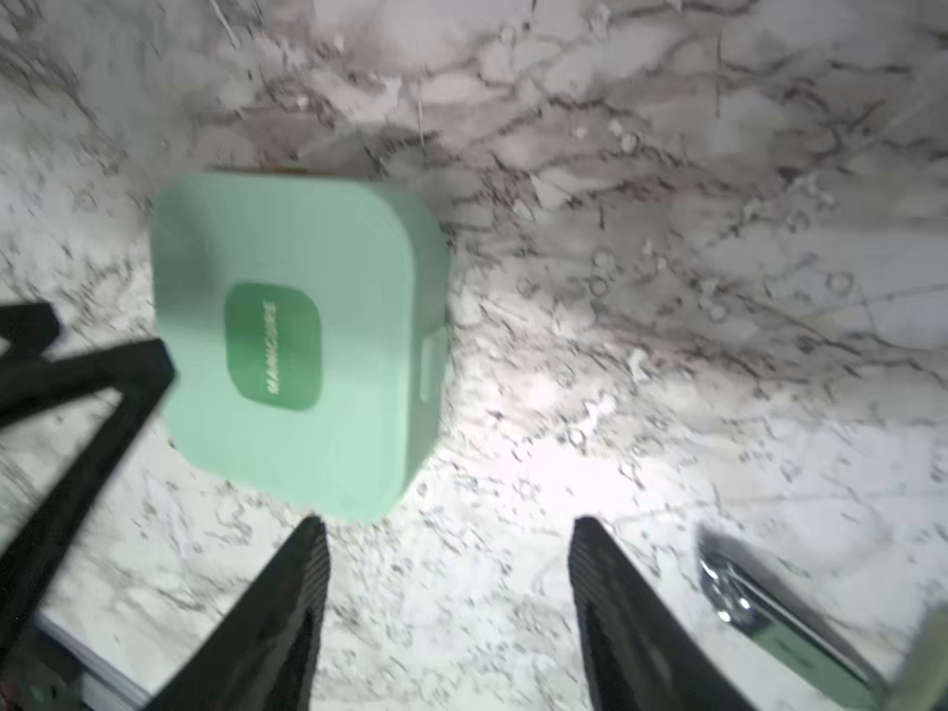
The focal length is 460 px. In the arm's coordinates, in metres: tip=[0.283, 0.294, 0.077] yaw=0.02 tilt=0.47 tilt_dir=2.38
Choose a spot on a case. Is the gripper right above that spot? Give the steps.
Case: pixel (299, 337)
Going straight down, the gripper lands at: (522, 418)
Gap right in the image ≈ -0.063 m
Gap up in the image ≈ 0.028 m
Image right, in the arm's axes = (cos(yaw), sin(yaw)) = (cos(0.02), sin(0.02)) = (1.000, 0.020)
Image up, in the arm's axes = (-sin(yaw), cos(yaw)) = (-0.020, 1.000)
Move = gap right × image right + gap up × image up = -0.063 × (1.000, 0.020) + 0.028 × (-0.020, 1.000) = (-0.064, 0.027) m
Target = tip + move = (0.283, 0.294) + (-0.064, 0.027) = (0.219, 0.321) m
Length of the move = √((-0.064)² + 0.027²) = 0.069 m
Lined up (within 0.02 m)? 0.069 ≥ 0.02, so no
